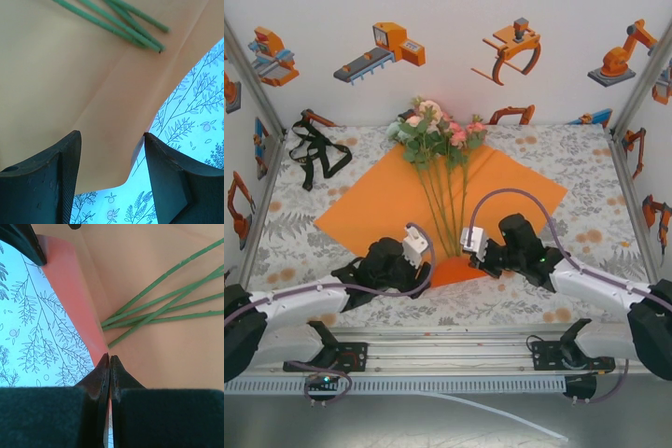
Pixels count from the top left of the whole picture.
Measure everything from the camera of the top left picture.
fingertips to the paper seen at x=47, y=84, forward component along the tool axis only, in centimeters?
Approx. 4.7 centimeters.
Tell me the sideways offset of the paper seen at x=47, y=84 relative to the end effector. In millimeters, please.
It comes to 61 millimeters left.
